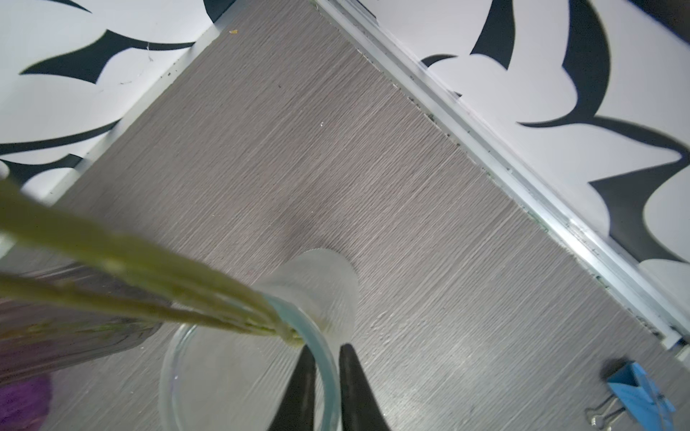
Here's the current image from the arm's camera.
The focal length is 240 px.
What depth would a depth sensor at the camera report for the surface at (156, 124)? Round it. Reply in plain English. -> Around 33 cm.
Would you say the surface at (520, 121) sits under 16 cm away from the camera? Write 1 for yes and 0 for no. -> 0
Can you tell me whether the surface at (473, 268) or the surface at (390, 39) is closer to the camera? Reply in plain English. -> Going with the surface at (473, 268).
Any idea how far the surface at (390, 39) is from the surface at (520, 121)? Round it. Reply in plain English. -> Somewhere around 19 cm.
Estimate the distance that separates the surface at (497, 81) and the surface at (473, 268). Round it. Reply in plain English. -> approx 20 cm
